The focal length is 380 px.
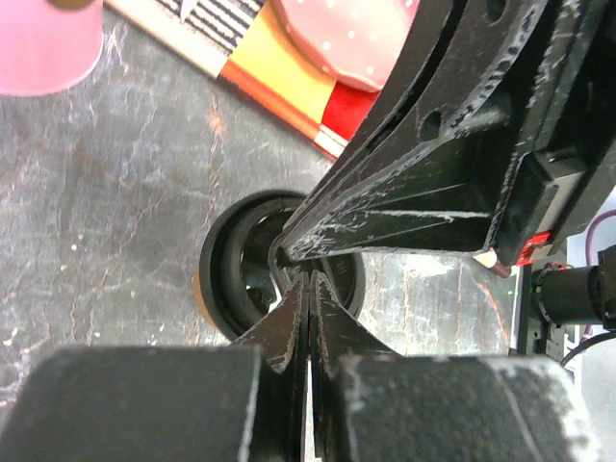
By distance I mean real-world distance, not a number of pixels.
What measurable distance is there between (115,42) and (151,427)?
31.4 cm

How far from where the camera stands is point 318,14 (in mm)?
358

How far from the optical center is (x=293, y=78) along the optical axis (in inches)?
13.26

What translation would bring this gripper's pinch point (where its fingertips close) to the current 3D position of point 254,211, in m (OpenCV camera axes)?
(-0.027, -0.029, 0.034)

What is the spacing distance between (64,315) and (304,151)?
0.214m

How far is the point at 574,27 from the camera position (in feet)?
0.259

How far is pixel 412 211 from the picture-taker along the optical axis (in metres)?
0.136

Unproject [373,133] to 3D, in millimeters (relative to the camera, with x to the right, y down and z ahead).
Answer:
(20, -34, 128)

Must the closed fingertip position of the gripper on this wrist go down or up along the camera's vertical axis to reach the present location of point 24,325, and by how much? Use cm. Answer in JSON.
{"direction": "down", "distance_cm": 3.4}

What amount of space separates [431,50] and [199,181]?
0.685ft

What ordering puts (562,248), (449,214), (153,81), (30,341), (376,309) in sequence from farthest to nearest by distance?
1. (562,248)
2. (376,309)
3. (153,81)
4. (30,341)
5. (449,214)

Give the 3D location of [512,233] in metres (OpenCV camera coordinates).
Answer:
(0.068, 0.000, 0.129)

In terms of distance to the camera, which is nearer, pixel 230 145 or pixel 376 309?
pixel 230 145

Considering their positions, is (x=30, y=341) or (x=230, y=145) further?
(x=230, y=145)

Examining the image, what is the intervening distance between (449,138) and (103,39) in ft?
0.893

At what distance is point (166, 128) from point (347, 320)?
0.768 ft

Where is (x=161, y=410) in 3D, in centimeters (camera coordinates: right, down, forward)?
(-1.3, 1.5, 3.1)

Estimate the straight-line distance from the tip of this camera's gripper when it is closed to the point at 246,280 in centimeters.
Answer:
3.5

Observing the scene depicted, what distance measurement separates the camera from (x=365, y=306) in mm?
326

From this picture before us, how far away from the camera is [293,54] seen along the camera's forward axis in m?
0.343

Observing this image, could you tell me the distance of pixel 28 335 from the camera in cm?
21.1

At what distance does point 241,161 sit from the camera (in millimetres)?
299

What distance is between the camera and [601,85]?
0.096m

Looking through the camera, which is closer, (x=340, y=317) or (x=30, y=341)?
(x=340, y=317)

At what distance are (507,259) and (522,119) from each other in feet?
0.192

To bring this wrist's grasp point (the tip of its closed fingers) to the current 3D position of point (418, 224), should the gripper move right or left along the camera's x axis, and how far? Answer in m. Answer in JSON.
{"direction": "right", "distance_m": 0.044}

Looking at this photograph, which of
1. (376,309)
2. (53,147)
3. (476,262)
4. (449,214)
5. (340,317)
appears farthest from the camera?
(476,262)
